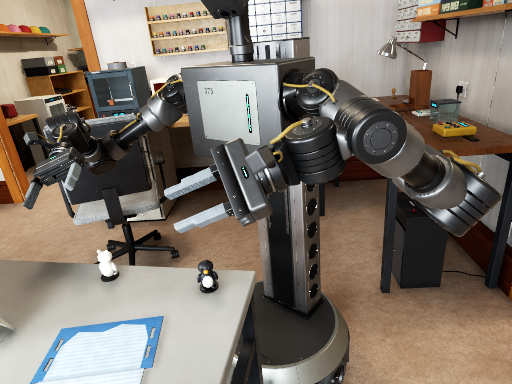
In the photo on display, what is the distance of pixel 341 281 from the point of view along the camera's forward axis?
1918 millimetres

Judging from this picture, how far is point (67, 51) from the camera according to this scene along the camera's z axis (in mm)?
5634

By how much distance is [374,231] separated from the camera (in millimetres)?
2370

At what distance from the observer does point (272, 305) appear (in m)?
1.424

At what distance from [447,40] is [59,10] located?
5770mm

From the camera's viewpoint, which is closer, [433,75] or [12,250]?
[433,75]

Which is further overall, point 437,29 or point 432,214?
point 437,29

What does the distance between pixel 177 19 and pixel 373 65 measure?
1607 millimetres

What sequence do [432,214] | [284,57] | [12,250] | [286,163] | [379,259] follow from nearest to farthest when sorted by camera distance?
[286,163] < [432,214] < [284,57] < [379,259] < [12,250]

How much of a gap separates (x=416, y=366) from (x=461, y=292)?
1.872ft

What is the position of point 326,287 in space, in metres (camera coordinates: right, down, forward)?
(0.382, 0.518, 1.883)

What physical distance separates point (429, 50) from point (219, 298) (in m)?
2.463

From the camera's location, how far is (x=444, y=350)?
1453mm

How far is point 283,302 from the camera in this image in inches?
55.30

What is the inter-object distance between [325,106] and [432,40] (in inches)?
75.02

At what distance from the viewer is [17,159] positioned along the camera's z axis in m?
3.376

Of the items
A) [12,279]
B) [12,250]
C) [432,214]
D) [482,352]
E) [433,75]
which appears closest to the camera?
[432,214]

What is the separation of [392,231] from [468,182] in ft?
3.877

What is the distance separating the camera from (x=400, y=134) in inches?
17.46

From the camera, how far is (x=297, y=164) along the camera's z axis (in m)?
0.473

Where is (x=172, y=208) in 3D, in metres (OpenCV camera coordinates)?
(-0.721, 0.142, 2.996)

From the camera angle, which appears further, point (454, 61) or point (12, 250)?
point (12, 250)

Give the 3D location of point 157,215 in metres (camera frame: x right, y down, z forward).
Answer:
(-0.775, 0.185, 2.732)
